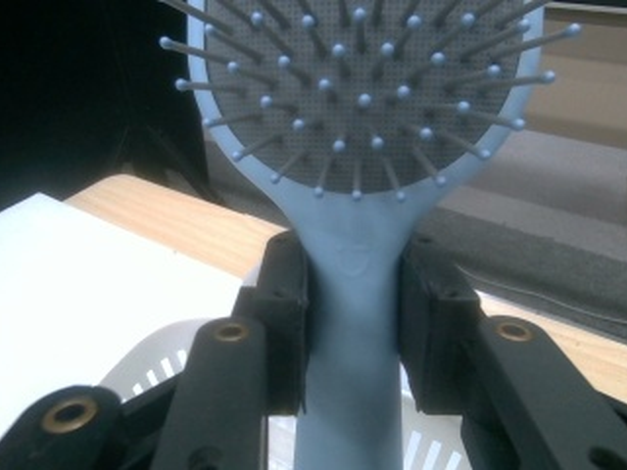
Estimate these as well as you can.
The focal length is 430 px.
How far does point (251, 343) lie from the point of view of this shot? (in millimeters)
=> 68
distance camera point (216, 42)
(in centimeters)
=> 8.0
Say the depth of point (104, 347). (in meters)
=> 0.306
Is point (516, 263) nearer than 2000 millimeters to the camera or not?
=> yep
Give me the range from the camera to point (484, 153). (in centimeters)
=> 7.7
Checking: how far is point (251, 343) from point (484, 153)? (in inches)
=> 2.1
